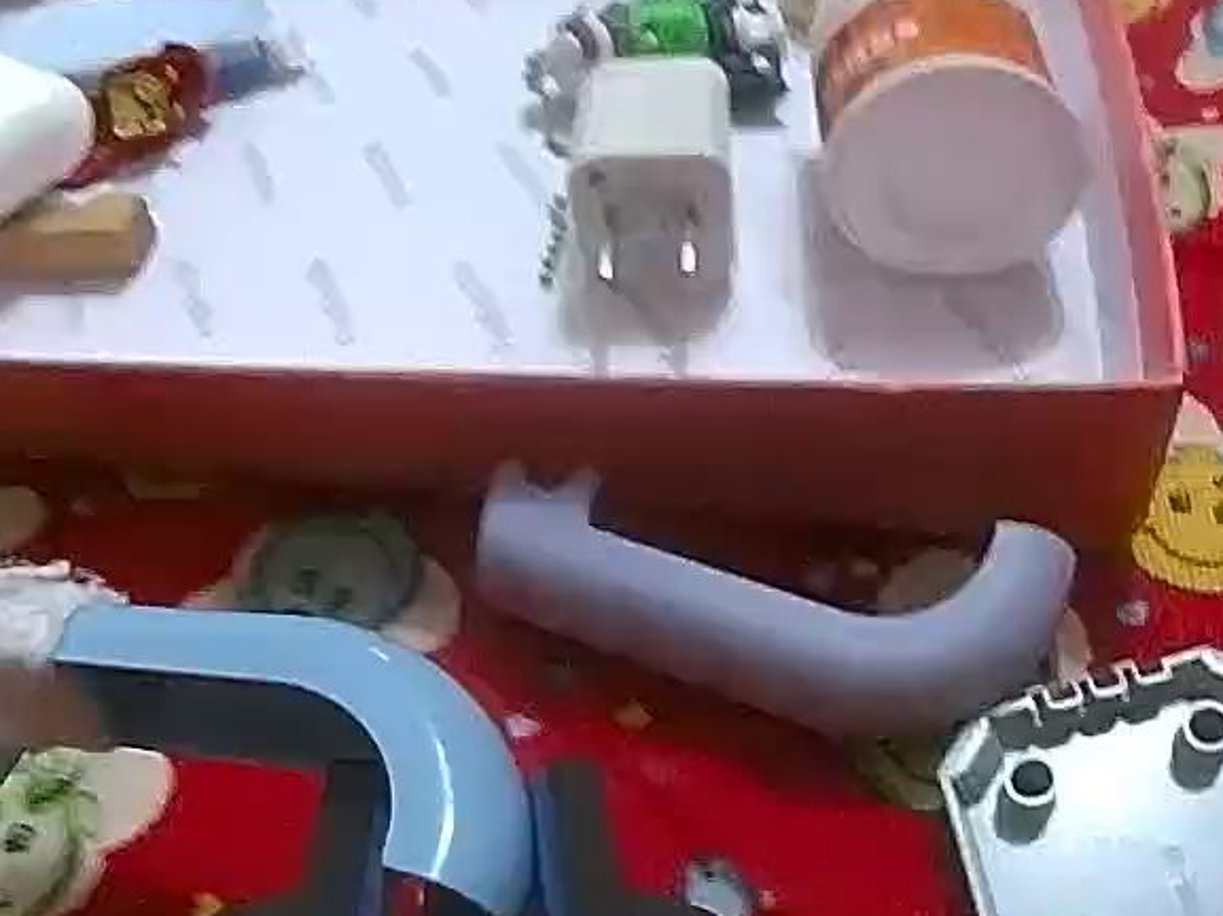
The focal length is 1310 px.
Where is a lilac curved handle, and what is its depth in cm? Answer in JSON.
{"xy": [770, 622], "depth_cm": 14.7}
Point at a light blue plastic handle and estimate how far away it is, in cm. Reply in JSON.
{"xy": [261, 685], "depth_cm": 12.0}
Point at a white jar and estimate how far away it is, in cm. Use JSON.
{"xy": [940, 102], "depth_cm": 17.3}
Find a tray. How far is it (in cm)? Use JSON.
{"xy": [388, 420], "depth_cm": 17.0}
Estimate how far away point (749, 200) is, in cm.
21.7
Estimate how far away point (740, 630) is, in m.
0.148
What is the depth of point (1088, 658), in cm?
15.3
